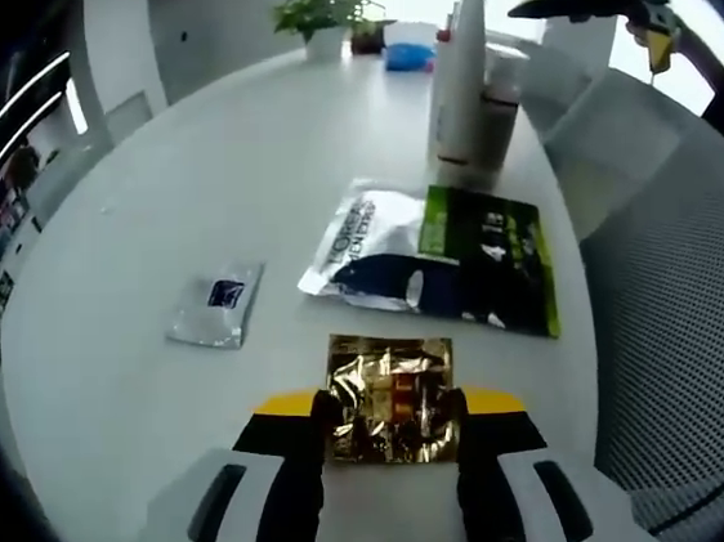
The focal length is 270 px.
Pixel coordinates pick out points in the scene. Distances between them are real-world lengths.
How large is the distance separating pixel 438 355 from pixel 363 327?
4.2cm

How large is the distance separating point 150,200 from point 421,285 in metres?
0.335

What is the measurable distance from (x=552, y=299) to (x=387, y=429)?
12.5 cm

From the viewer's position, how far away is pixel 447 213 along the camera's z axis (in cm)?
18.6

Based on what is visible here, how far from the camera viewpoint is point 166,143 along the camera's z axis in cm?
38.9

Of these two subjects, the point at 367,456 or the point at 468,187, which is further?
the point at 468,187

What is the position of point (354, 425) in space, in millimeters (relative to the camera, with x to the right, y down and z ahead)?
(-4, 73, 115)

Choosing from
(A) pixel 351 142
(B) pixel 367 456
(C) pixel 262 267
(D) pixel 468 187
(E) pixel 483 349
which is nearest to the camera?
(B) pixel 367 456

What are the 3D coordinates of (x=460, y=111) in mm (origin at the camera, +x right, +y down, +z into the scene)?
(62, -105, 148)

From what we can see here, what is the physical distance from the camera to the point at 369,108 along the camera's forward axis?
0.339 meters

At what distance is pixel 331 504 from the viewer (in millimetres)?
89

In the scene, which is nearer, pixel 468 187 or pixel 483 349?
pixel 483 349

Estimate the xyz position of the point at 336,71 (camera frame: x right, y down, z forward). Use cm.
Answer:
(-7.2, -50.2, 55.4)

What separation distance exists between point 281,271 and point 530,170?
0.253m

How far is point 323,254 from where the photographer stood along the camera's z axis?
0.573ft

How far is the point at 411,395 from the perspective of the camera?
4.74 inches

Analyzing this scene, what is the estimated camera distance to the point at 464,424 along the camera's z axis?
75 millimetres

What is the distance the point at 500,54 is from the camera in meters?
0.123

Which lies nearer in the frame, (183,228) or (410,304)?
(410,304)

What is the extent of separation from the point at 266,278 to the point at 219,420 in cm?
9.2

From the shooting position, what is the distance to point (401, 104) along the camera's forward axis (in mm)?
347

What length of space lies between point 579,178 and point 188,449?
1.379 ft

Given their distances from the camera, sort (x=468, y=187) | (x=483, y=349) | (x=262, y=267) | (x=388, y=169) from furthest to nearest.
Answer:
1. (x=388, y=169)
2. (x=468, y=187)
3. (x=262, y=267)
4. (x=483, y=349)
